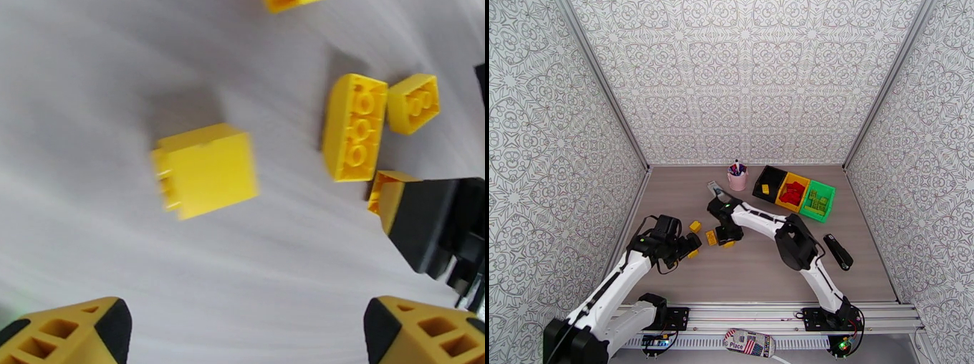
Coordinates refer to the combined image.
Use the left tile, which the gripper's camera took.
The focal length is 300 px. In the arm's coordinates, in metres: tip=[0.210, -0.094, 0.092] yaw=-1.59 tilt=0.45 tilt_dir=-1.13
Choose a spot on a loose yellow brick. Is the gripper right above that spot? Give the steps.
Loose yellow brick: pixel (206, 170)
Going straight down, the gripper lands at: (179, 222)
Offset right in the picture ≈ 0.006 m
Offset up in the picture ≈ 0.037 m
Picture right, in the arm's axes = (cos(yaw), sin(yaw)) = (cos(-1.59), sin(-1.59)) = (-0.019, -1.000)
Picture up, in the arm's axes = (-sin(yaw), cos(yaw)) = (1.000, -0.019)
Move = offset right * picture right + offset up * picture up = 0.006 * (-0.019, -1.000) + 0.037 * (1.000, -0.019) = (0.037, -0.007) m
Goal = tip + move = (0.210, -0.094) + (0.037, -0.007) = (0.247, -0.101) m
Distance to move = sqrt(0.037^2 + (-0.007)^2) = 0.038 m
Lined up (within 0.02 m)? 0.038 >= 0.02, so no
